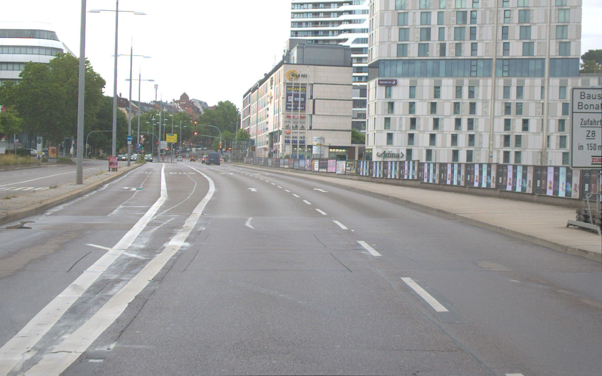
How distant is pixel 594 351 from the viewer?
28.0 feet

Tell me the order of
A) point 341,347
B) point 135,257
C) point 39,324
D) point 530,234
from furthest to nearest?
point 530,234, point 135,257, point 39,324, point 341,347

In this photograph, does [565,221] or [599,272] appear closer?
[599,272]

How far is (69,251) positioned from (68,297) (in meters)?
5.19

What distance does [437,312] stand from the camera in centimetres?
1048

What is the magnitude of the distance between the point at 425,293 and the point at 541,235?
8.34 metres

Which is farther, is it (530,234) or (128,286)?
(530,234)

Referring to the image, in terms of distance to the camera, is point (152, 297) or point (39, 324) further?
point (152, 297)

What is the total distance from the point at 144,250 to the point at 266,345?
8.57m

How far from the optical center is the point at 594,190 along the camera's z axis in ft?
95.6

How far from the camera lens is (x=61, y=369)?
25.1 feet

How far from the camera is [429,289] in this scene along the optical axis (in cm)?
1224

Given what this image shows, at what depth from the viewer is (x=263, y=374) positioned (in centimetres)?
754

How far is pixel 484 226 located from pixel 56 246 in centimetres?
998

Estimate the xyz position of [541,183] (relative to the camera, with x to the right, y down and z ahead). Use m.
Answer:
(7.55, -0.03, 33.47)

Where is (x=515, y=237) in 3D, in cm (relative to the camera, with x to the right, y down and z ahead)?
(419, 103, 2075)

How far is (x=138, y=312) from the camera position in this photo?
10.4 meters

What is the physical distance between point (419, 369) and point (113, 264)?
7.70 m

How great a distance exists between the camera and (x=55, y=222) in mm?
23000

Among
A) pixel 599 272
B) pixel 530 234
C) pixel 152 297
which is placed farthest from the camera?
pixel 530 234

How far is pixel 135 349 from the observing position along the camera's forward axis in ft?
27.7

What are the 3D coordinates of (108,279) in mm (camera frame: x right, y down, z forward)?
(-2363, 1171, 13357)

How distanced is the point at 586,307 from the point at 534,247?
24.1ft
